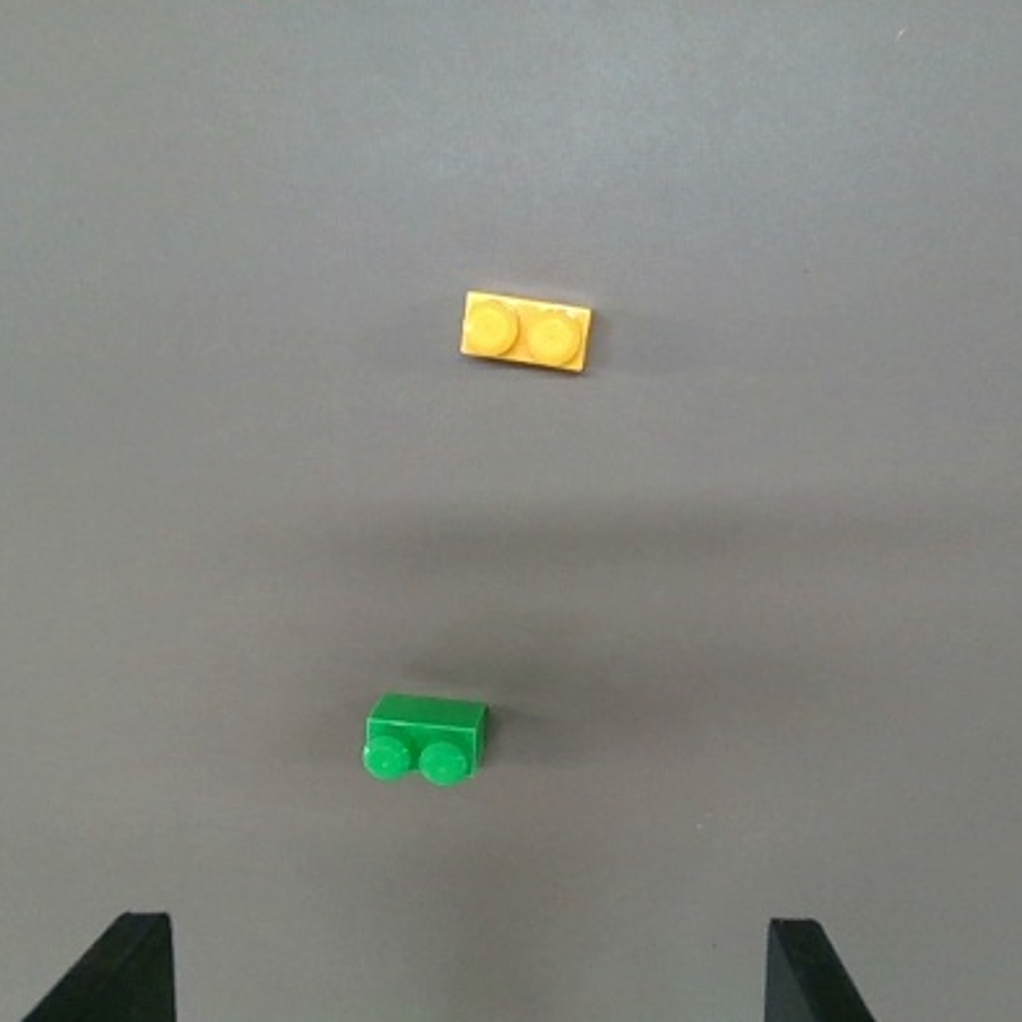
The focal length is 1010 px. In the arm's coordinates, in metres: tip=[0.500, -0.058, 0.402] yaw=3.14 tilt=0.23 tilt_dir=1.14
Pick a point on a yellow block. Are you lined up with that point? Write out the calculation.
Yellow block: at (516, 328)
Spot straight below the gripper: (590, 458)
Offset right in the picture ≈ -0.034 m
Offset up in the picture ≈ 0.072 m
Picture right, in the arm's axes = (cos(yaw), sin(yaw)) = (cos(3.14), sin(3.14)) = (-1.000, 0.002)
Picture up, in the arm's axes = (-sin(yaw), cos(yaw)) = (-0.002, -1.000)
Move = offset right · picture right + offset up · picture up = -0.034 · (-1.000, 0.002) + 0.072 · (-0.002, -1.000) = (0.034, -0.072) m
Goal = tip + move = (0.500, -0.058) + (0.034, -0.072) = (0.534, -0.130) m
Distance to move = √(0.034² + (-0.072)²) = 0.080 m
Lined up (within 0.02 m)? 0.080 ≥ 0.02, so no
